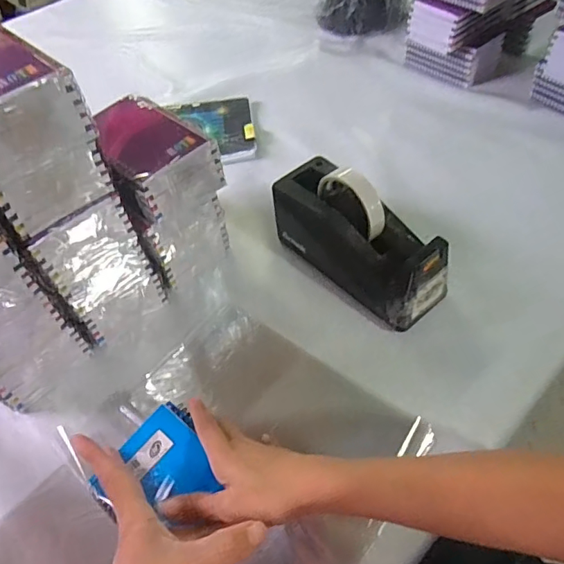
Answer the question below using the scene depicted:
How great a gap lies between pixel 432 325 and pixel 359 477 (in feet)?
0.76

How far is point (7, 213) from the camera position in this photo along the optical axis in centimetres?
37.8

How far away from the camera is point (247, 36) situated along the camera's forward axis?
101.2 centimetres

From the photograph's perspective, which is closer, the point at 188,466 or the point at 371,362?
the point at 188,466

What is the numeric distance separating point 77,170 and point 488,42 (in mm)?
707

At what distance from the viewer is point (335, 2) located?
0.86 m

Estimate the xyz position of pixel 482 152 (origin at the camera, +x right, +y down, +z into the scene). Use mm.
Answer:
(269, -174, 652)

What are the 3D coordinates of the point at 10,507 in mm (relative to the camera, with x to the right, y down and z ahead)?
(-240, 200, 430)

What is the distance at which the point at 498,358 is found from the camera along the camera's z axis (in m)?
0.48

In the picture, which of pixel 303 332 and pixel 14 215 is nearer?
pixel 14 215

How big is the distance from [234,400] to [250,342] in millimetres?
67

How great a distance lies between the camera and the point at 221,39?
102.8 cm

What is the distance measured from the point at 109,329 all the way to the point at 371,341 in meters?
0.29

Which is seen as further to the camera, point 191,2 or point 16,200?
point 191,2

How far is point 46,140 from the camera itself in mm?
363

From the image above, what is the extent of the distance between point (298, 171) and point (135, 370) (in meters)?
0.28

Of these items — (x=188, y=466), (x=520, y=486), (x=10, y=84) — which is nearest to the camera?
(x=520, y=486)

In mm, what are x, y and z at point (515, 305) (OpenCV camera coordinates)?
(259, 27, 540)

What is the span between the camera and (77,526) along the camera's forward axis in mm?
418

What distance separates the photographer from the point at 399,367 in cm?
49.0

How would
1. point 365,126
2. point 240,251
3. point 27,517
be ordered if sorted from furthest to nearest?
point 365,126, point 240,251, point 27,517

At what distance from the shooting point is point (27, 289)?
42.4 cm

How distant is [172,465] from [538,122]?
65.6cm
